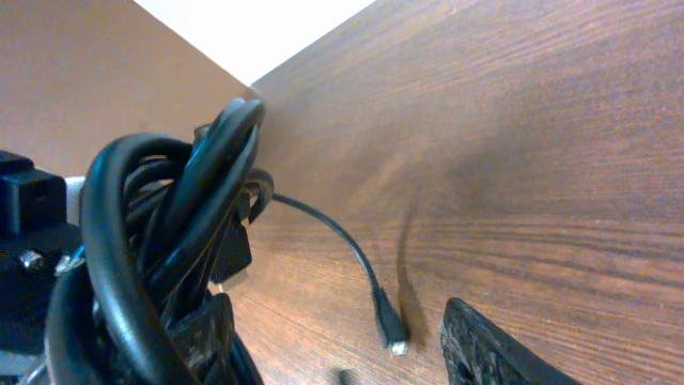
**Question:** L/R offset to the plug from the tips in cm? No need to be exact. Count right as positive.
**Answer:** +3

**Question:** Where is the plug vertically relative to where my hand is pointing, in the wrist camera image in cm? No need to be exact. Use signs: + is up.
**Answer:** -10

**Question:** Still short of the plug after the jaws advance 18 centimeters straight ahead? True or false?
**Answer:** False.

